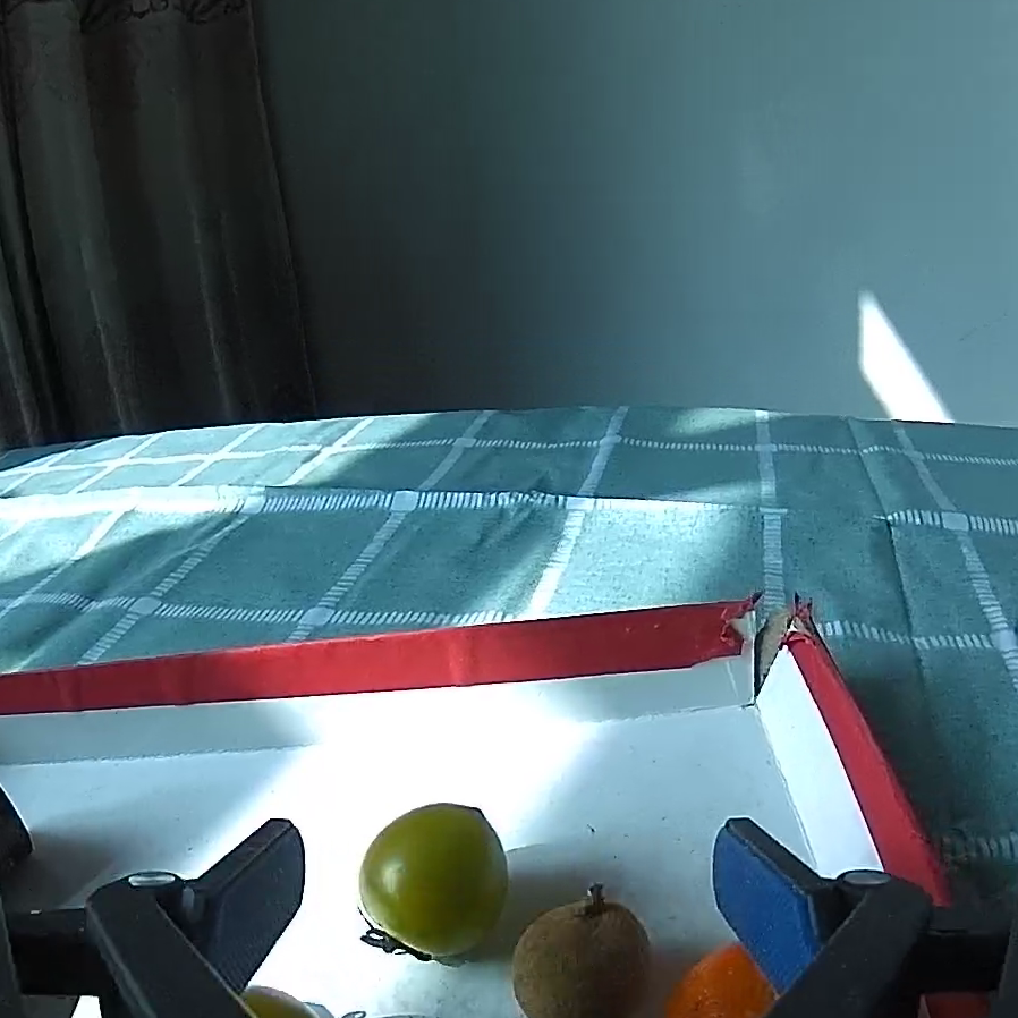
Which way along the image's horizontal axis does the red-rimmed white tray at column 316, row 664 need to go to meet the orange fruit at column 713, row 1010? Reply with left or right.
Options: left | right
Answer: right
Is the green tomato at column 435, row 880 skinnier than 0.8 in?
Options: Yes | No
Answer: No
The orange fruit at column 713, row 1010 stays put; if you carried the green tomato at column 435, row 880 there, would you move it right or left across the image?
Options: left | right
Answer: right
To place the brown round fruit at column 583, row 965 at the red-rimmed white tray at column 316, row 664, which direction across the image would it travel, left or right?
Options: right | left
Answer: left
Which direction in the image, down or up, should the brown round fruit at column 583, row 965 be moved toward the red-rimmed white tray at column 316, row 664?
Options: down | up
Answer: up
